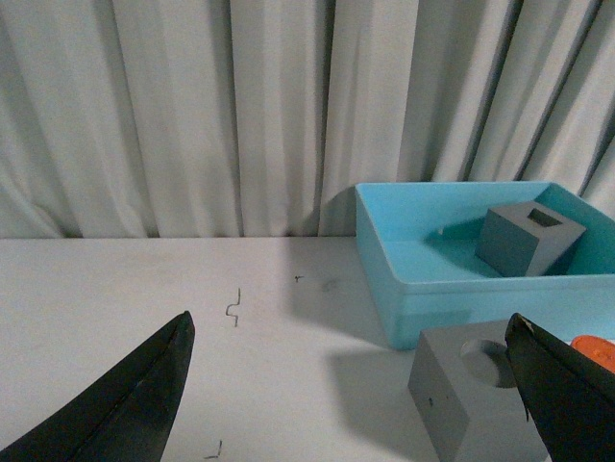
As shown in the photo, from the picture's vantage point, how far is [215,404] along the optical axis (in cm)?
37.5

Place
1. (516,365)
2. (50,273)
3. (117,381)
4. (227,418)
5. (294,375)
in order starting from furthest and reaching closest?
(50,273) > (294,375) > (227,418) > (516,365) > (117,381)

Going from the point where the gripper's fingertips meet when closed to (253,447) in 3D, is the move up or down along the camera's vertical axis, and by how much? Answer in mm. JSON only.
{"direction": "down", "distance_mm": 166}

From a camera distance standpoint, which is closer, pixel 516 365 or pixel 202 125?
pixel 516 365

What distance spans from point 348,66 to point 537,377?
1.478 ft

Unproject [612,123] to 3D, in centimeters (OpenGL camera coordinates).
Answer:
(45.0, 16.6, -56.0)

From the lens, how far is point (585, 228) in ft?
1.663

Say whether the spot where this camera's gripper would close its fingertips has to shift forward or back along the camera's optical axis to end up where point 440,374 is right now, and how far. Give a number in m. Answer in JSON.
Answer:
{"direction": "forward", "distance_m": 0.214}

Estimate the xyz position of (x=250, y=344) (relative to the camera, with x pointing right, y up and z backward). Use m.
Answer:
(-0.066, -0.124, -0.442)

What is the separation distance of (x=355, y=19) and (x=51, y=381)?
516 mm

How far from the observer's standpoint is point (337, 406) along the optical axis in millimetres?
374

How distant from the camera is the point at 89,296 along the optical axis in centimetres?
50.6

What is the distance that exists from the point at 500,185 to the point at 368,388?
0.377 meters

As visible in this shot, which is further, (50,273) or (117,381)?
(50,273)

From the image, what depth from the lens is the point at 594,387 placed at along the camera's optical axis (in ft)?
0.238

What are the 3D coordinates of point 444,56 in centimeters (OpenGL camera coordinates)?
(17.9, 23.5, -49.7)

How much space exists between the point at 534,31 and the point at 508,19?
0.112 ft

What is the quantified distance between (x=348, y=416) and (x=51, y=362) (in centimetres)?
32.6

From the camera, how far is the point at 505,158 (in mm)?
570

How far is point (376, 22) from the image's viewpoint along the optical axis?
1.455ft

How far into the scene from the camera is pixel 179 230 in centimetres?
61.8

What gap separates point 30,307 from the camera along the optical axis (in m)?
0.489

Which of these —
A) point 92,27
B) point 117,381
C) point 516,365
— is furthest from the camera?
point 92,27

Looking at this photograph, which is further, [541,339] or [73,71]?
[73,71]

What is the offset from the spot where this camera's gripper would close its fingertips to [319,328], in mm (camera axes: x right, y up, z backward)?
(6, -89, -361)

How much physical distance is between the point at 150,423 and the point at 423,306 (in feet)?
1.129

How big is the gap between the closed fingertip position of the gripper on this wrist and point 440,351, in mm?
258
